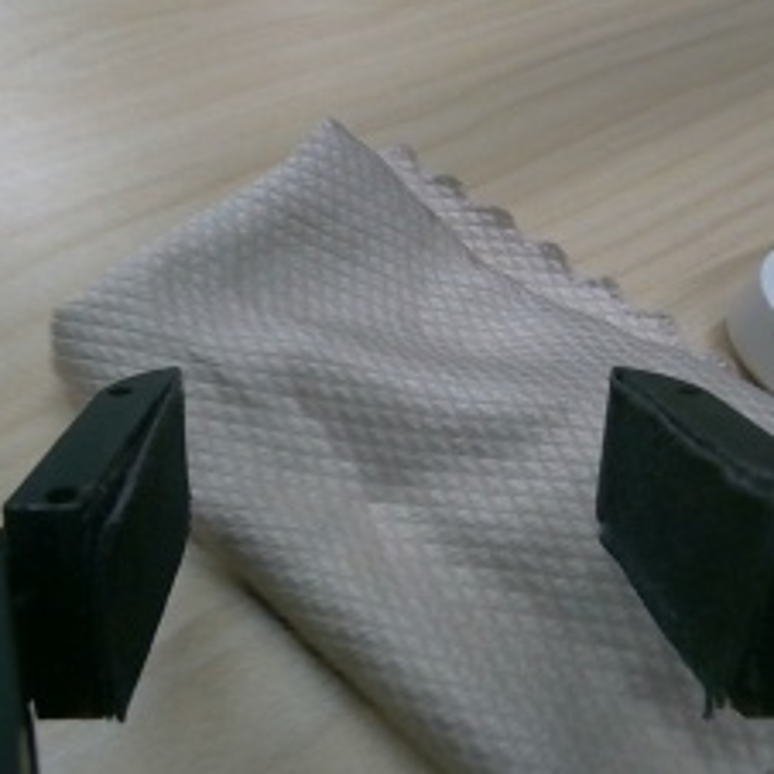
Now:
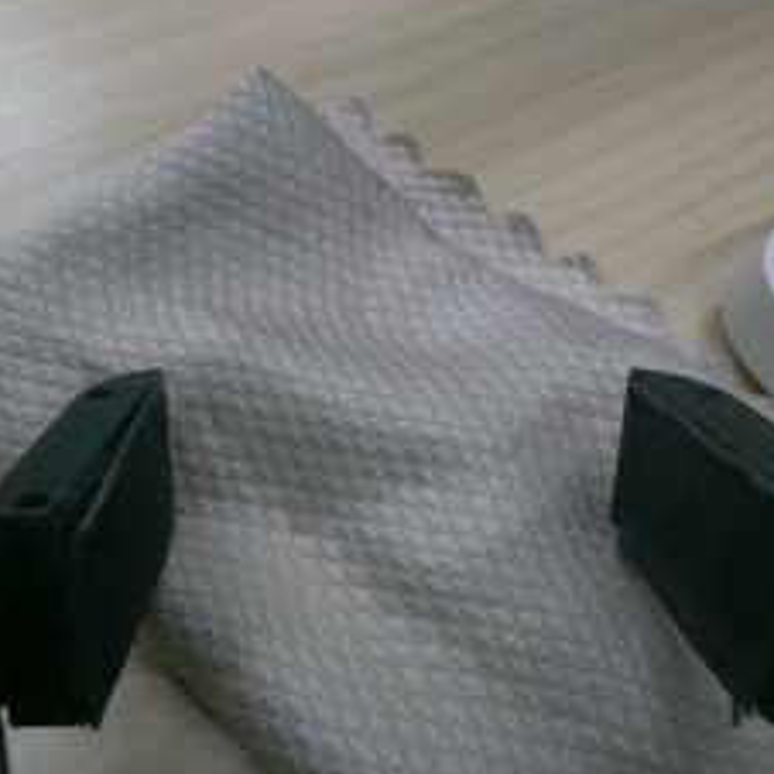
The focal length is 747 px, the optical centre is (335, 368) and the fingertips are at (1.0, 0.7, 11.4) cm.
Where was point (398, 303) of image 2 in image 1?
[449, 317]
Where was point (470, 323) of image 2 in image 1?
[512, 335]
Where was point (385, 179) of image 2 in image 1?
[435, 214]
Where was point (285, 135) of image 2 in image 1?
[355, 175]
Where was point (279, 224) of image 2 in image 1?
[348, 249]
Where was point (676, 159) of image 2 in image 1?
[682, 196]
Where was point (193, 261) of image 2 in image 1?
[277, 279]
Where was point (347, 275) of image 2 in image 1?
[405, 294]
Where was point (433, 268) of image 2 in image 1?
[478, 289]
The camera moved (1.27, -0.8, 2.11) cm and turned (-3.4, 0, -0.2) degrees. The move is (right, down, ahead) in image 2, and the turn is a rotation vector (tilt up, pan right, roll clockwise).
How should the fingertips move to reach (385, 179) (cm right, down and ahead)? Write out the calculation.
Match in image 1: (435, 214)
Lens distortion: small
Without the rotation = (435, 214) rotated by (3.4, 0, 0.2) degrees = (437, 168)
Parallax in x = 437 - 385 = 52 px
Pixels from centre = 437 - 335 = 102 px
Depth = (focal length * move right - pixels from centre * move ahead) / parallax = (747 * 1.27 - 102 * 2.11) / 52 = (948.69 - 215.22) / 52 = 733.47 / 52 = 14.1 cm
Right of the camera = (x - centre x) * depth / focal length = (385 - 335) * 14.1 / 747 = 0.9 cm
Down from the camera = (y - centre y) * depth / focal length = (179 - 368) * 14.1 / 747 = -3.6 cm
Offset = (right, down, depth) - fingertips = (0.9, -3.6, 14.1) - (1.0, 0.7, 11.4) = (-0.1, -4.3, 2.7) cm
Between the fingers? no
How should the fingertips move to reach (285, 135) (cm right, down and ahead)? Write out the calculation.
Match in image 1: (355, 175)
Lens distortion: small
Without the rotation = (355, 175) rotated by (3.4, 0, 0.2) degrees = (356, 127)
Parallax in x = 356 - 285 = 71 px
Pixels from centre = 356 - 335 = 21 px
Depth = (focal length * move right - pixels from centre * move ahead) / parallax = (747 * 1.27 - 21 * 2.11) / 71 = (948.69 - 44.31) / 71 = 904.38 / 71 = 12.7 cm
Right of the camera = (x - centre x) * depth / focal length = (285 - 335) * 12.7 / 747 = -0.9 cm
Down from the camera = (y - centre y) * depth / focal length = (135 - 368) * 12.7 / 747 = -4.0 cm
Offset = (right, down, depth) - fingertips = (-0.9, -4.0, 12.7) - (1.0, 0.7, 11.4) = (-1.9, -4.7, 1.3) cm
Between the fingers? no
